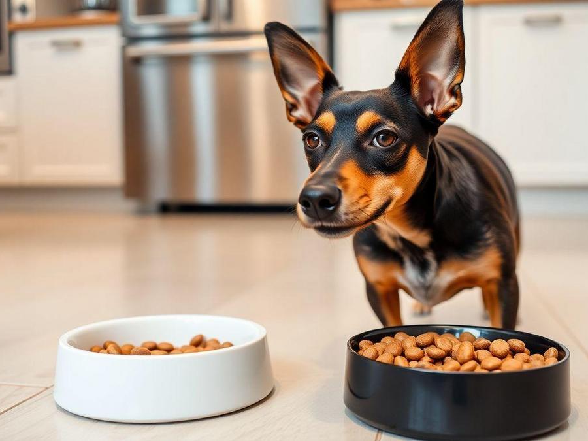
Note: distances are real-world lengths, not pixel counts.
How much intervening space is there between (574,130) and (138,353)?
3.41 meters

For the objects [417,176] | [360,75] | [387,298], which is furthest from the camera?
[360,75]

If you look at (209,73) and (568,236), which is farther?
(209,73)

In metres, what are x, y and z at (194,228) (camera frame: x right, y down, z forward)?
(-0.50, 0.04, 3.80)

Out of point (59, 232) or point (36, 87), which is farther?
point (36, 87)

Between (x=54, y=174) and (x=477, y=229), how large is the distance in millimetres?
4026

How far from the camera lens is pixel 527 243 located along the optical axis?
3044 millimetres

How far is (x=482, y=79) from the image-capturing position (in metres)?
4.00

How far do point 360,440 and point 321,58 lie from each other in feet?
1.99

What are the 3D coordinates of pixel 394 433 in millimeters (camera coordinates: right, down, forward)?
(127, 267, 951)

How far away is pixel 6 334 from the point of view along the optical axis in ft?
5.30

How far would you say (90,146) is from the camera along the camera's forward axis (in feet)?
15.5

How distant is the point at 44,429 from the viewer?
1.01 m

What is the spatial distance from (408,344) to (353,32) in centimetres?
330

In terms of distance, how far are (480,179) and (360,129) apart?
32cm

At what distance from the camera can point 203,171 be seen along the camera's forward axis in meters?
4.48

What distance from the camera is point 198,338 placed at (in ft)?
3.94

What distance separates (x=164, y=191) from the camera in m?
4.55

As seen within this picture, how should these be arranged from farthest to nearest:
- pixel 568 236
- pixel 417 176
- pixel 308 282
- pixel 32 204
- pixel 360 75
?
pixel 32 204, pixel 360 75, pixel 568 236, pixel 308 282, pixel 417 176

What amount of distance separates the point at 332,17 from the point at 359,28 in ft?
0.76

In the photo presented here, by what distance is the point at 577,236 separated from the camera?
3.27m

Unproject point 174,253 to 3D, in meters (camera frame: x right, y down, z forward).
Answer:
(-0.46, 0.13, 2.90)
